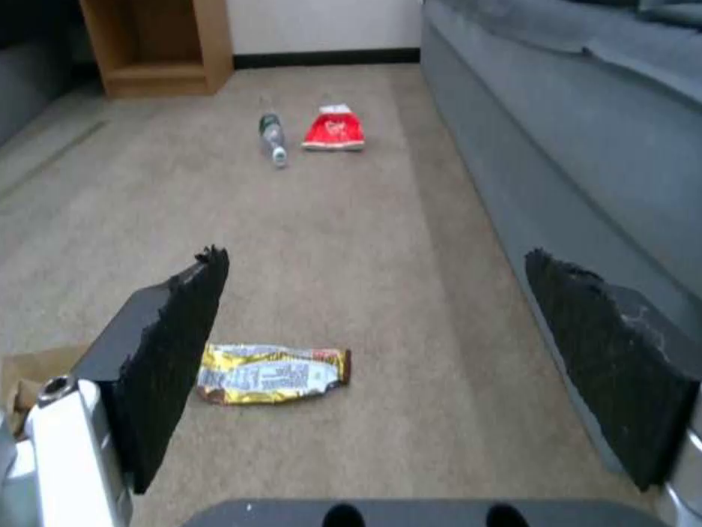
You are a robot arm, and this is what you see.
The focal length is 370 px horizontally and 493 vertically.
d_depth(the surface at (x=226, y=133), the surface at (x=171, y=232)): 35.7 centimeters
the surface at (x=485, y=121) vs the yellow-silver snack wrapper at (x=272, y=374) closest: the yellow-silver snack wrapper at (x=272, y=374)
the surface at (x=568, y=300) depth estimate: 10.4 centimeters
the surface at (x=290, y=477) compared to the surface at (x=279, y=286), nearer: the surface at (x=290, y=477)
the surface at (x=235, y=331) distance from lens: 51.7 centimeters
